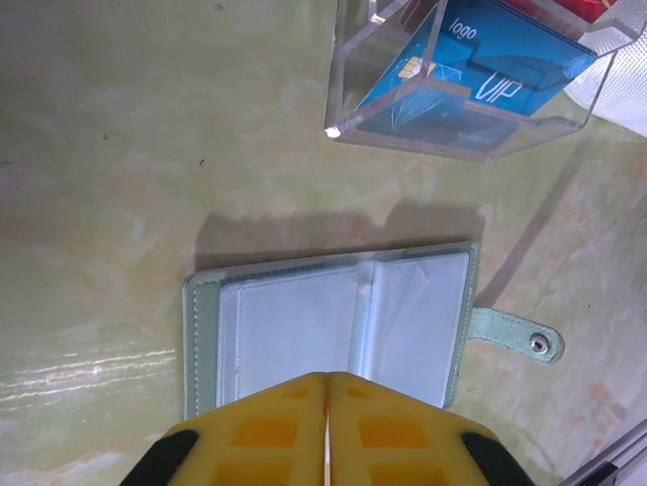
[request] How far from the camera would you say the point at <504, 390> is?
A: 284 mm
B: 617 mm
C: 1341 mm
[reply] A
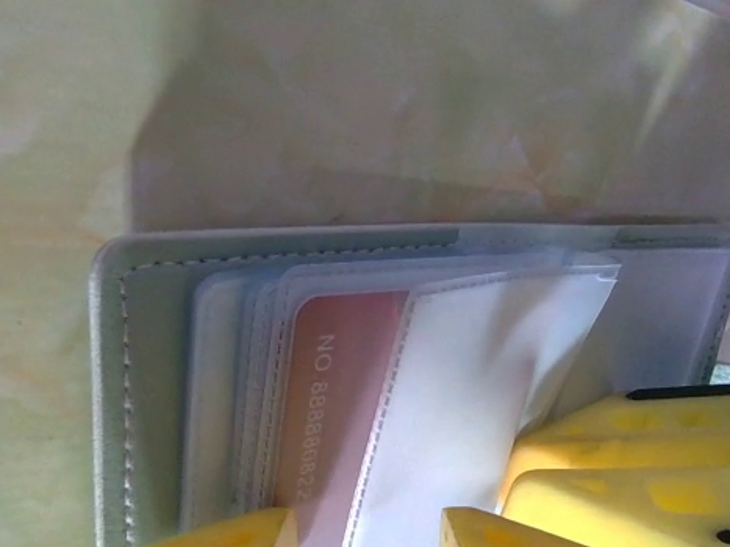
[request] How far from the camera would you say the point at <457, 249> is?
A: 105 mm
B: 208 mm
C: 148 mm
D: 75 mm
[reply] A
